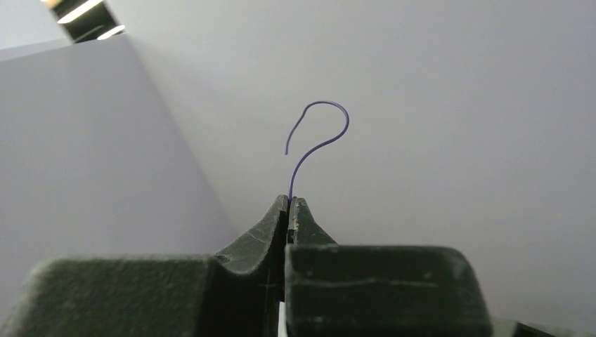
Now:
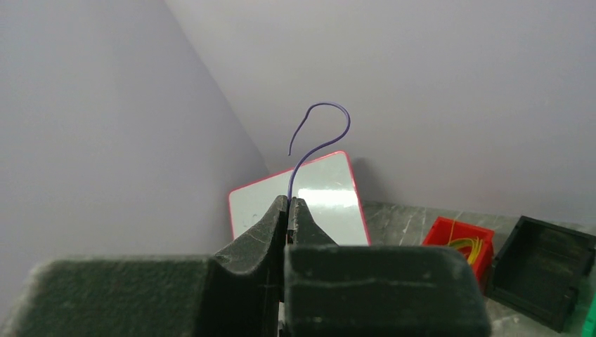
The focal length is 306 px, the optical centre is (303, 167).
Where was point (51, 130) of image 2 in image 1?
[6, 222]
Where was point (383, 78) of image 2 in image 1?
[373, 178]
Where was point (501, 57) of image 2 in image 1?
[486, 171]
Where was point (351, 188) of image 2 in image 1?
hidden
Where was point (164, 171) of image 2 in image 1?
hidden
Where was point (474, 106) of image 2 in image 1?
[462, 211]
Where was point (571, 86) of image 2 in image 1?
[552, 202]
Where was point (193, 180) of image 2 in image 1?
hidden
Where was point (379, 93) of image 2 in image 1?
[369, 191]
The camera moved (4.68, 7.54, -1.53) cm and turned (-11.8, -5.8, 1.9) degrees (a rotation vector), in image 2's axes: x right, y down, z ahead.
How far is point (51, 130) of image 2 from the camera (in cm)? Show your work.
Same point in image 1: (6, 222)
Lens distortion: small
Without the rotation = (6, 222) rotated by (11.8, 5.8, -1.9) degrees = (66, 165)
Disparity in y = 165 - 130 = 35 px
Pixels from centre = 165 - 167 = -2 px
Depth = (focal length × move down - pixels from centre × move ahead) / disparity = (306 × 7.54 - (-2) × (-1.53)) / 35 = (2307.24 - 3.06) / 35 = 2304.18 / 35 = 65.8 cm
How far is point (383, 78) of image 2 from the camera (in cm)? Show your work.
Same point in image 1: (373, 178)
Lens distortion: small
Without the rotation = (373, 178) rotated by (11.8, 5.8, -1.9) degrees = (407, 111)
Disparity in y = 111 - 78 = 33 px
Pixels from centre = 111 - 167 = -56 px
Depth = (focal length × move down - pixels from centre × move ahead) / disparity = (306 × 7.54 - (-56) × (-1.53)) / 33 = (2307.24 - 85.68) / 33 = 2221.56 / 33 = 67.3 cm
